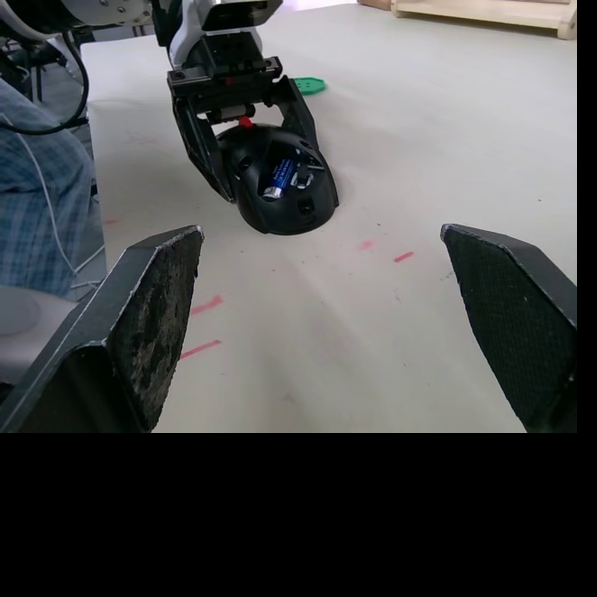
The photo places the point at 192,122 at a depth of 8.7 inches.
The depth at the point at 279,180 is 7.9 inches.
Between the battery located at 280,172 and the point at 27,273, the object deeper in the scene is the point at 27,273.
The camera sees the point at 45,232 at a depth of 30.1 inches.
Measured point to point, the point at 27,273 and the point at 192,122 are 29.3 inches apart.
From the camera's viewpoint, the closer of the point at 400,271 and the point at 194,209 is the point at 400,271.
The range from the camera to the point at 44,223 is 29.9 inches.
